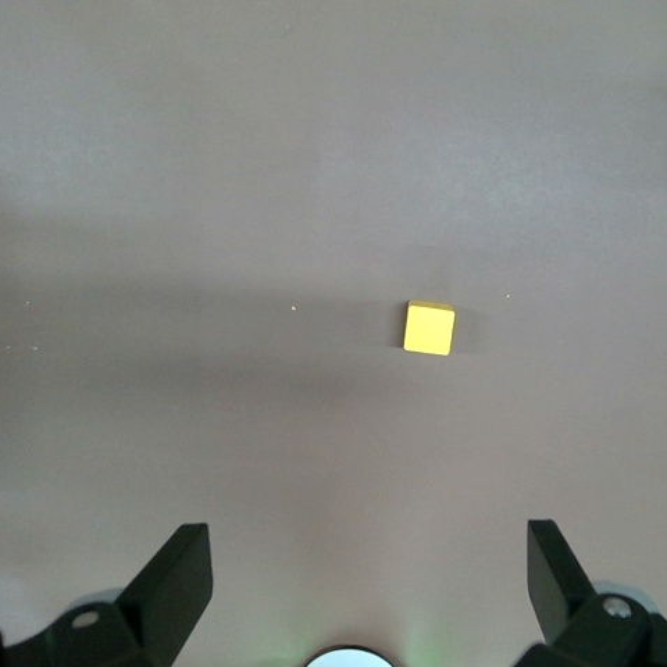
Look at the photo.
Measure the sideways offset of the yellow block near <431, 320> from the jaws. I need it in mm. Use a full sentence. The sideways correction needed to align the end effector with the yellow block near <431, 320> is 42mm to the right.
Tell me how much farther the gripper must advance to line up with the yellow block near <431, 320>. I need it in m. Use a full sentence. Ignoring sideways offset, the yellow block near <431, 320> is ahead of the fingertips along the gripper's axis by 0.408m.
